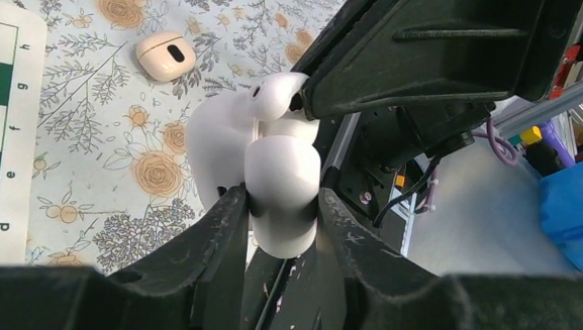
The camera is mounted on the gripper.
- Depth estimate for pixel (376,176), please. In centimetres, please. Roughly is fine.
- The image puts pixel (376,176) at a depth of 51 cm.
- What is the direct line distance between pixel (393,211) and pixel (284,196), in centimetres? Roughly is fine.
- The real-world distance between pixel (393,211) and pixel (284,196) is approximately 41 cm.
- Taking 7 cm as the threshold, is pixel (284,196) beyond it from the camera? Yes or no?
- yes
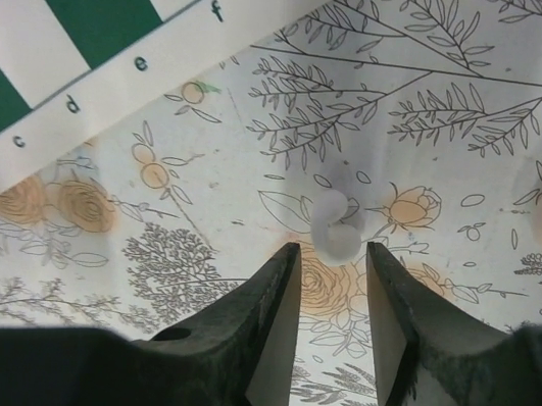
- Depth estimate for pixel (437,102), please. In centimetres, please. Roughly is fine.
- The image puts pixel (437,102) at a depth of 14 cm.
- What is the direct line distance between pixel (137,106) and pixel (487,104), in centimetres? Roughly is fine.
- The real-world distance between pixel (137,106) and pixel (487,104) is approximately 13 cm.
- Taking 25 cm as the threshold, is pixel (137,106) beyond it from the camera? Yes or no?
- no
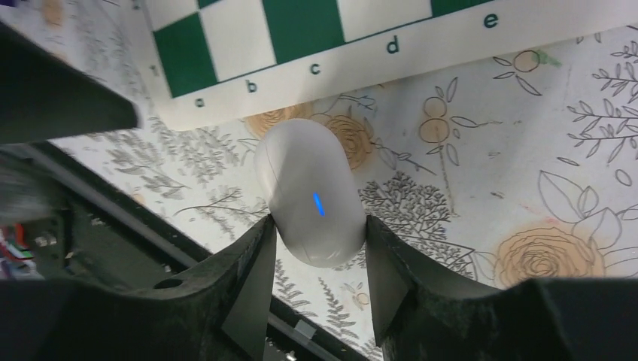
- Depth estimate for pixel (368,199), please. In centimetres, please. Roughly is fine.
- The image puts pixel (368,199) at a depth of 17 cm.
- What is the direct line distance between pixel (10,210) and pixel (368,199), in centimetres? Roughly is fine.
- The real-world distance between pixel (10,210) and pixel (368,199) is approximately 13 cm.
- Taking 43 cm as the threshold, is pixel (253,214) beyond it from the camera? Yes or no?
- no
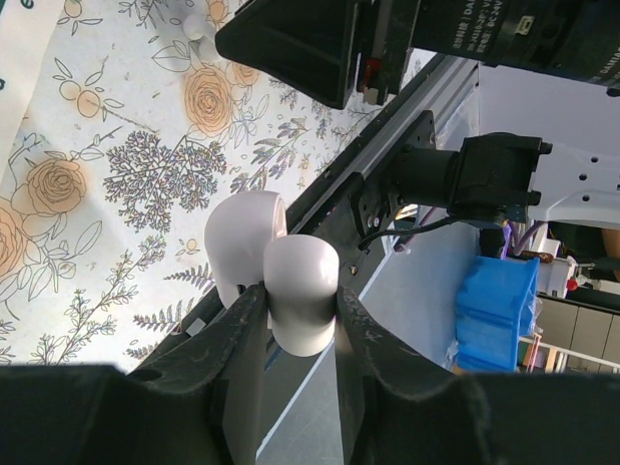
- Depth estimate for pixel (575,278), please. In centimetres, please. Roughly is fine.
- The image puts pixel (575,278) at a depth of 99 cm.
- What is the direct line distance between pixel (617,128) and pixel (354,426), in centimetres? Roughly is fine.
- The real-world distance between pixel (617,128) and pixel (354,426) is approximately 74 cm.
- Taking 50 cm as the threshold, is pixel (192,268) beyond it from the camera? Yes or no?
- no
